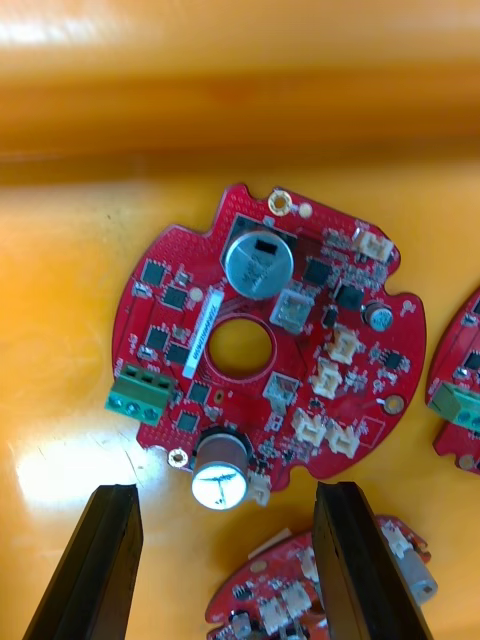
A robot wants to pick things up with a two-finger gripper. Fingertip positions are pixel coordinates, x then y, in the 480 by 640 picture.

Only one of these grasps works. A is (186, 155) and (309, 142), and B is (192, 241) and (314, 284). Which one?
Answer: B

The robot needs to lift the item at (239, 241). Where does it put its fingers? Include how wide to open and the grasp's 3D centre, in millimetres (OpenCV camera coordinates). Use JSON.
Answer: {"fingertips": [[186, 278], [329, 238]], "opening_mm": 39, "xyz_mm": [7, -14, 104]}

